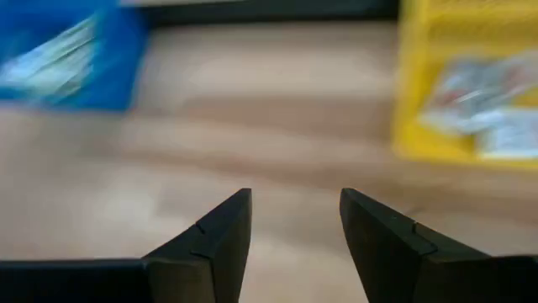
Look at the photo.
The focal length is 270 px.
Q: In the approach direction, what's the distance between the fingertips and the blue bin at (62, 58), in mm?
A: ~178 mm.
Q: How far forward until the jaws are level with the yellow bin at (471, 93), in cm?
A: ~9.3 cm.
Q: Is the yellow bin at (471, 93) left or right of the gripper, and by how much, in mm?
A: Right 126 mm.
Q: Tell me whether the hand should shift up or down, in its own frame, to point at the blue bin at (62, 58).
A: Up.
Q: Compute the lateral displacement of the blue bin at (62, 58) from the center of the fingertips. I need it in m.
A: Left 0.214 m.
